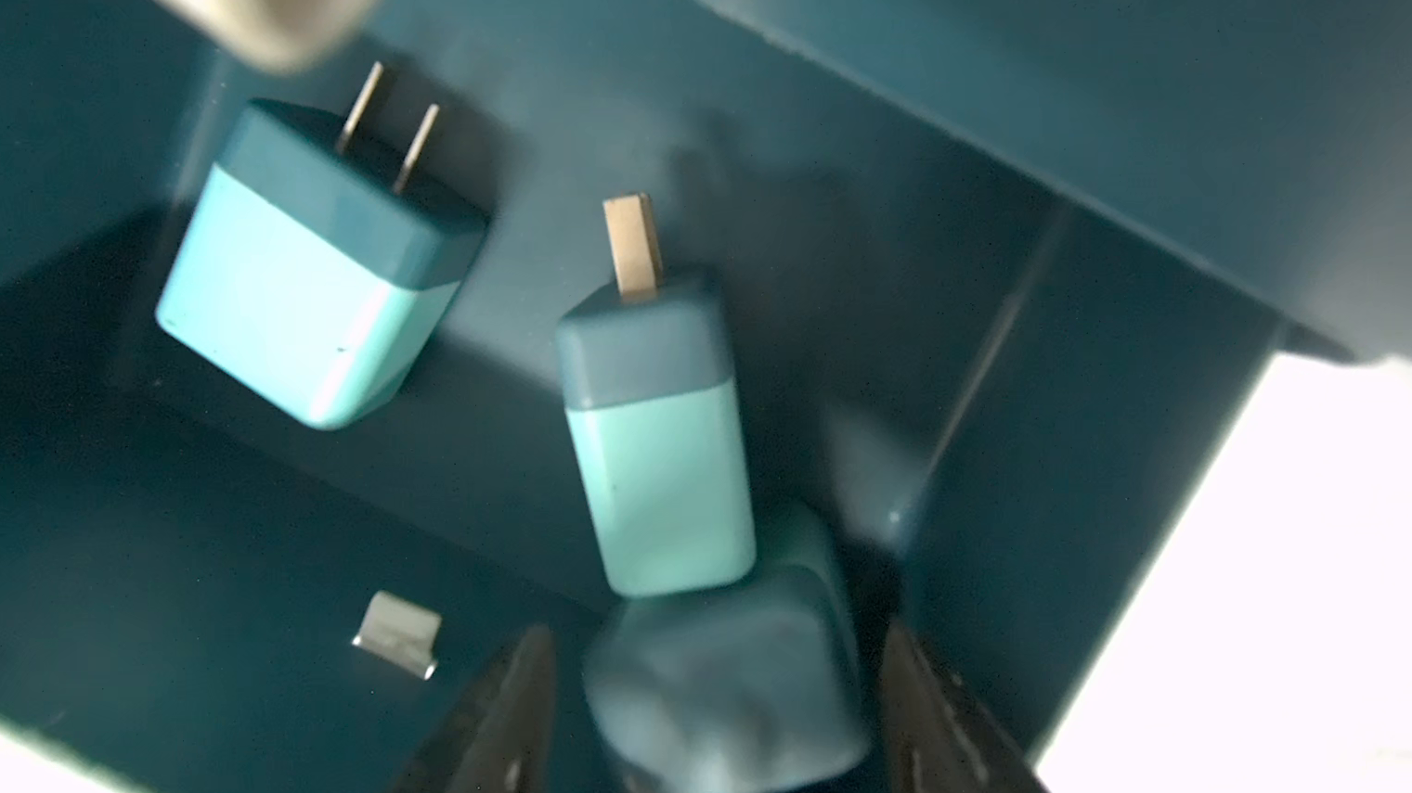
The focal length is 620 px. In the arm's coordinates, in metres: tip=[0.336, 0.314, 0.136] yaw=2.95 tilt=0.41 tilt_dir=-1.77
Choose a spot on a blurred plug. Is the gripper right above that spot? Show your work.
Blurred plug: at (722, 706)
Spot straight below the gripper: (723, 617)
Gap right in the image ≈ 0.000 m
Gap up in the image ≈ -0.012 m
Image right, in the arm's axes = (cos(yaw), sin(yaw)) = (cos(2.95), sin(2.95)) = (-0.982, 0.190)
Image up, in the arm's axes = (-sin(yaw), cos(yaw)) = (-0.190, -0.982)
Move = gap right × image right + gap up × image up = 0.000 × (-0.982, 0.190) + (-0.012) × (-0.190, -0.982) = (0.002, 0.012) m
Goal = tip + move = (0.336, 0.314) + (0.002, 0.012) = (0.338, 0.326) m
Distance to move = √(0.002² + 0.012²) = 0.012 m
Lined up (within 0.02 m)? 0.012 < 0.02, so yes
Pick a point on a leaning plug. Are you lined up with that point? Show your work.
Leaning plug: at (655, 446)
Spot straight below the gripper: (723, 617)
Gap right in the image ≈ -0.012 m
Gap up in the image ≈ 0.028 m
Image right, in the arm's axes = (cos(yaw), sin(yaw)) = (cos(2.95), sin(2.95)) = (-0.982, 0.190)
Image up, in the arm's axes = (-sin(yaw), cos(yaw)) = (-0.190, -0.982)
Move = gap right × image right + gap up × image up = -0.012 × (-0.982, 0.190) + 0.028 × (-0.190, -0.982) = (0.006, -0.030) m
Goal = tip + move = (0.336, 0.314) + (0.006, -0.030) = (0.342, 0.284) m
Distance to move = √(0.006² + (-0.030)²) = 0.031 m
Lined up (within 0.02 m)? 0.031 ≥ 0.02, so no
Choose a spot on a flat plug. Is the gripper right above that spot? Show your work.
Flat plug: at (304, 271)
Spot straight below the gripper: (723, 617)
Gap right in the image ≈ -0.086 m
Gap up in the image ≈ 0.056 m
Image right, in the arm's axes = (cos(yaw), sin(yaw)) = (cos(2.95), sin(2.95)) = (-0.982, 0.190)
Image up, in the arm's axes = (-sin(yaw), cos(yaw)) = (-0.190, -0.982)
Move = gap right × image right + gap up × image up = -0.086 × (-0.982, 0.190) + 0.056 × (-0.190, -0.982) = (0.074, -0.071) m
Goal = tip + move = (0.336, 0.314) + (0.074, -0.071) = (0.410, 0.243) m
Distance to move = √(0.074² + (-0.071)²) = 0.103 m
Lined up (within 0.02 m)? 0.103 ≥ 0.02, so no
